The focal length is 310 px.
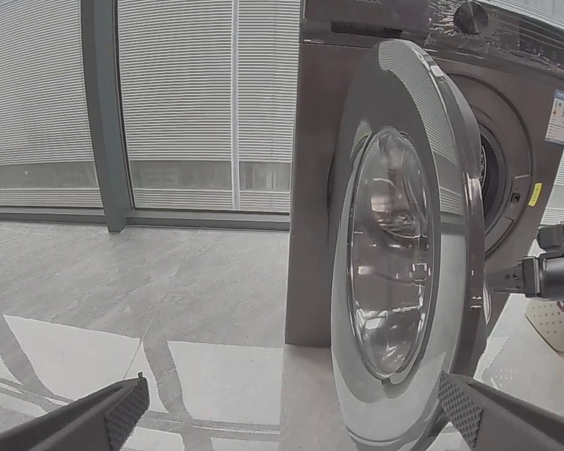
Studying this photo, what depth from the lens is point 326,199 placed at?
1.961ft

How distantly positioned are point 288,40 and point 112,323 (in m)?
1.179

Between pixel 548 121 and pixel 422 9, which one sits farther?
pixel 548 121

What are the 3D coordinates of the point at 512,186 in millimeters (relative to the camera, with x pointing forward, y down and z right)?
(569, -84, 493)

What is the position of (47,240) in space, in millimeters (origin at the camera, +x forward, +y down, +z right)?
(1248, 68, -1095)

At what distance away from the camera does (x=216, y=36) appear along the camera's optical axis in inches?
43.71

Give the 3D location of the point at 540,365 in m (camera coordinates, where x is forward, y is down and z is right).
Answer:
(0.693, 0.411, 0.753)

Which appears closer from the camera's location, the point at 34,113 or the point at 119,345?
the point at 119,345

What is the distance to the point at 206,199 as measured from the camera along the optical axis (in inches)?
56.40

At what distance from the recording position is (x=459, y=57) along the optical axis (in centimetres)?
45.8

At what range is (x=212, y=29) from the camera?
3.599 feet

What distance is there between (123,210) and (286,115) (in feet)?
2.825

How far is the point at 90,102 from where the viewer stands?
1.089 meters

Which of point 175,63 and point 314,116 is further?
point 175,63

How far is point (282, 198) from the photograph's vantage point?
4.640 ft

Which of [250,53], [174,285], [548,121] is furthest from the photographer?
[250,53]

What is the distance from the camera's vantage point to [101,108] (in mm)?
1113

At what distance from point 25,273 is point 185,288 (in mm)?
692

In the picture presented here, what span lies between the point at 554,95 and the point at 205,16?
1.189 m

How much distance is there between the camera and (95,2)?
92.3 cm

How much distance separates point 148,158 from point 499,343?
5.047 ft

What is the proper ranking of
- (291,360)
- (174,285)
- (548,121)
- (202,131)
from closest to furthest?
(548,121)
(291,360)
(174,285)
(202,131)

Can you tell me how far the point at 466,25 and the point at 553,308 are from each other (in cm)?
86.6
